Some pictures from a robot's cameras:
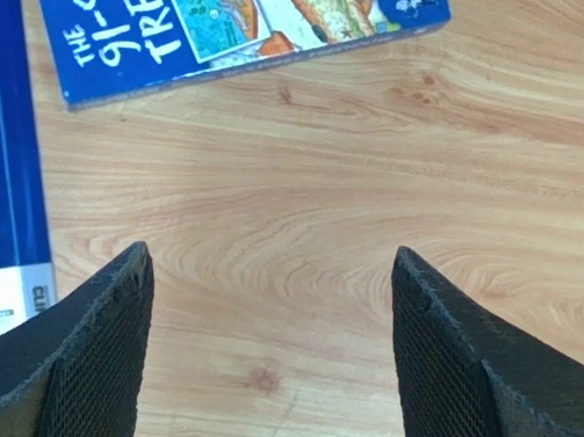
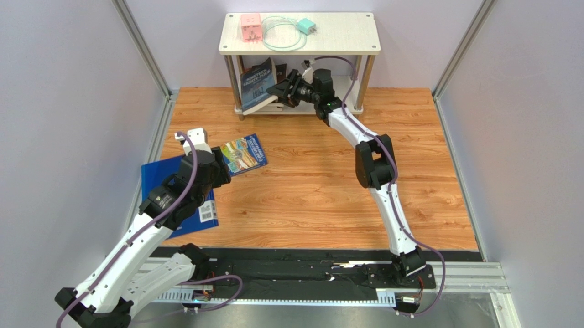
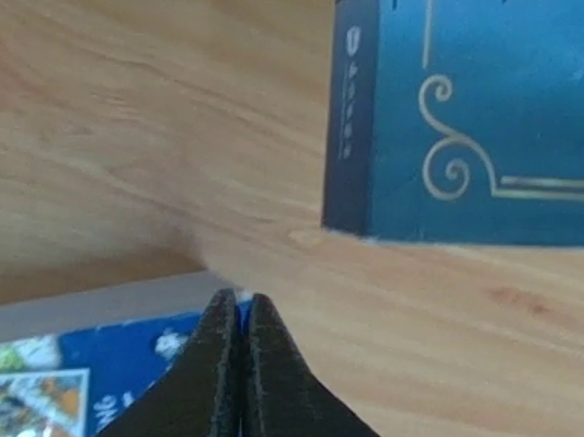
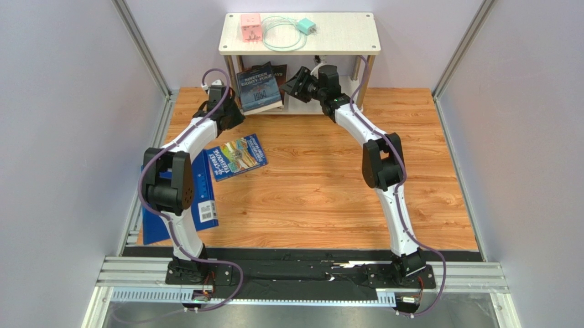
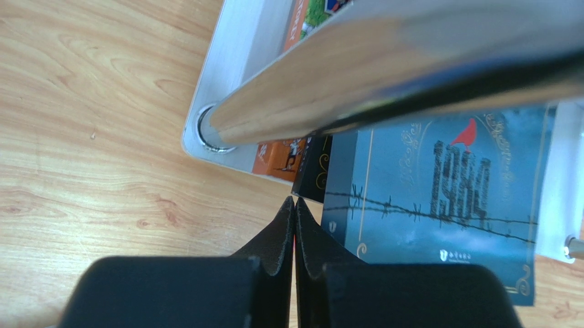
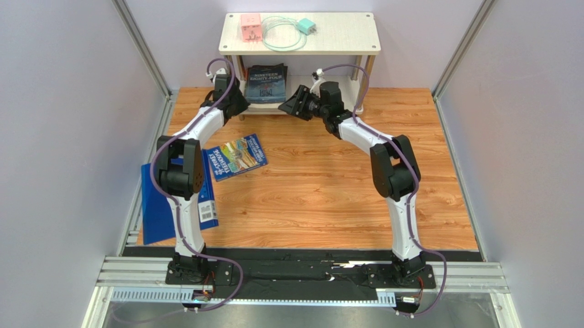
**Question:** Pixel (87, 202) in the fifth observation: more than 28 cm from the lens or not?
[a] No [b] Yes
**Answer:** a

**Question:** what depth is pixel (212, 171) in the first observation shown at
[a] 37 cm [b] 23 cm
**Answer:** a

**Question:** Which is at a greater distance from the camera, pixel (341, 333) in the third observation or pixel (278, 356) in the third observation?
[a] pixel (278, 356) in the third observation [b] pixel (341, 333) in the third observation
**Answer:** b

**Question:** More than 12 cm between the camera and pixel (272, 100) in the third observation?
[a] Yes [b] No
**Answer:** a

